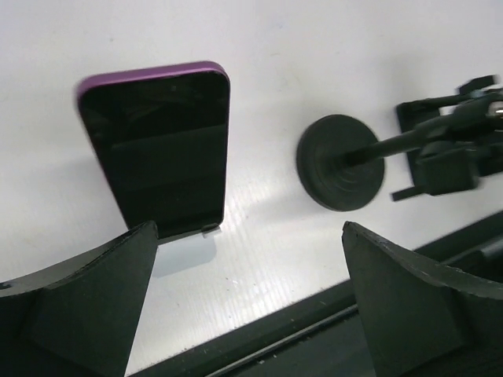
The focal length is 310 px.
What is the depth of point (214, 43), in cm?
32.4
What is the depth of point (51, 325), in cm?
7.3
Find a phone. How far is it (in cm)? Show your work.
Position in the image: (156, 122)
Edge pixels: (99, 161), (226, 145)
Size in the image = √((226 − 99)² + (161 − 145)²) = 128 px
Real size ≈ 6.9 cm
Depth = focal length × real size ÷ size in the image = 310 × 6.9 ÷ 128 = 16.7 cm
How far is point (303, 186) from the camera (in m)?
0.337
